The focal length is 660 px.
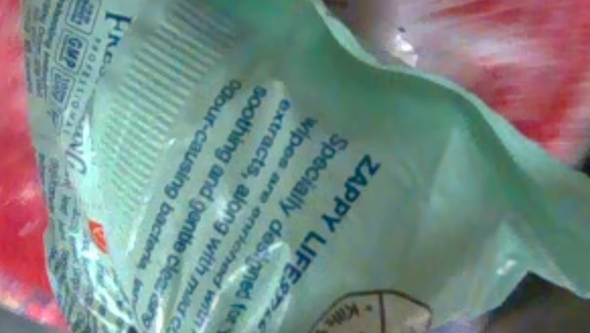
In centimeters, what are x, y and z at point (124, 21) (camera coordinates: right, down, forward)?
(-2.1, -1.8, 8.0)

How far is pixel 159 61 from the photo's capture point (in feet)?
0.255

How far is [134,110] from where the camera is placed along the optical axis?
3.13 inches

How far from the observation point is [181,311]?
77mm

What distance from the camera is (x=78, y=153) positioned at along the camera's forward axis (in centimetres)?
8.5

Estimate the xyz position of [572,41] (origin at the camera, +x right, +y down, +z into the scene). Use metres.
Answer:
(0.053, -0.024, 0.133)

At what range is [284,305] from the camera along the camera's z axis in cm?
7.5

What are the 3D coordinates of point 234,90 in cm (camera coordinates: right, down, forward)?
(-0.7, -0.9, 7.5)

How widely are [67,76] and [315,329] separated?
0.045 meters

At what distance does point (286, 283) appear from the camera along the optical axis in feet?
0.247

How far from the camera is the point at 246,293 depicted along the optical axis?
0.248 feet

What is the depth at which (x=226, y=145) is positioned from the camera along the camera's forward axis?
76 millimetres

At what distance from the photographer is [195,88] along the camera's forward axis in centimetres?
7.6
